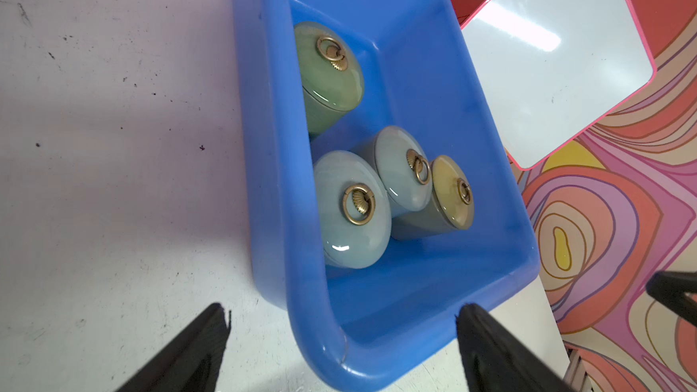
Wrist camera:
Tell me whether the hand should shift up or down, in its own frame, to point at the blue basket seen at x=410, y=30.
Move the gripper up.
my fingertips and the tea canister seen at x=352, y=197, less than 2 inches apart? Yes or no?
no
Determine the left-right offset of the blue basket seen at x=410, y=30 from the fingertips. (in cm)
10.9 centimetres right.
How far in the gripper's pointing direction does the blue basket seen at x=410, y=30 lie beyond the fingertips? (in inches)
Looks like 16.0 inches.
